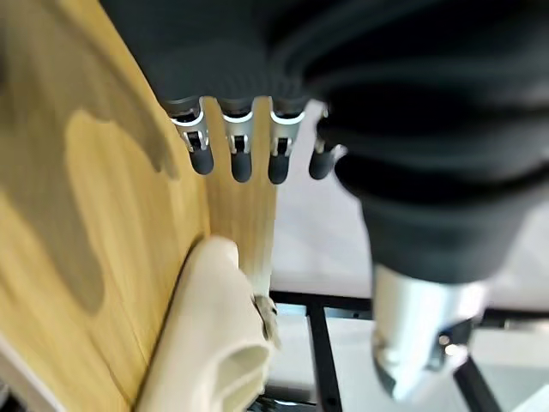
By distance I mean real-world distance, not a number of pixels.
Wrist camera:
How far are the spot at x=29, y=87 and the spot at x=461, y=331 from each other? Around 15.0 cm, point to point.
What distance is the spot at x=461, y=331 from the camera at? Roughly 7.6 cm.
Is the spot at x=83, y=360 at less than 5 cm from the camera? No.
